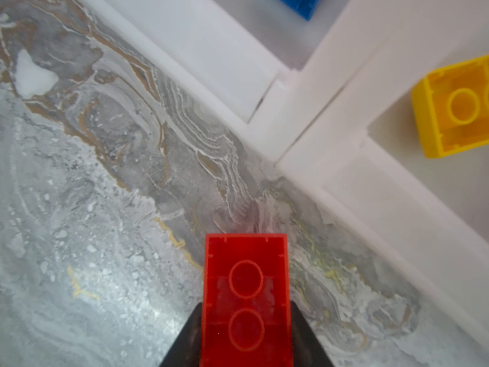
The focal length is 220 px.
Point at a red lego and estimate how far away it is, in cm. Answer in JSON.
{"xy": [246, 359], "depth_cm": 7.8}
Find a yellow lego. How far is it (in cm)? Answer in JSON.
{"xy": [485, 99], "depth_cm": 8.7}
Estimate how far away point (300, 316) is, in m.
0.083
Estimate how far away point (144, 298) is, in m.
0.109
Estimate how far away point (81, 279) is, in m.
0.108
